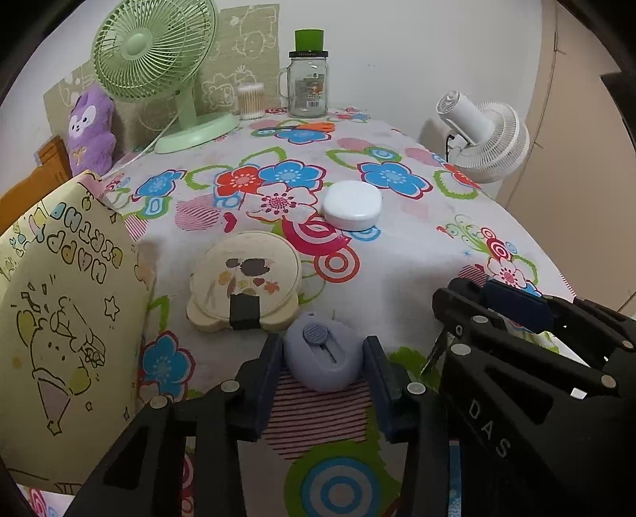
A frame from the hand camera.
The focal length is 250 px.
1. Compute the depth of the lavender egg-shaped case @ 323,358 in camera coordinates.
114 millimeters
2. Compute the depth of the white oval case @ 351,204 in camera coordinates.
180 millimeters
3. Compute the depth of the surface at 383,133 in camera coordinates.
349 millimeters
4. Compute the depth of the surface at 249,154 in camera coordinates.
282 millimeters
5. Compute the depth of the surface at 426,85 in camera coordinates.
507 millimeters
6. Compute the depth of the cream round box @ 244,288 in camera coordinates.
140 millimeters
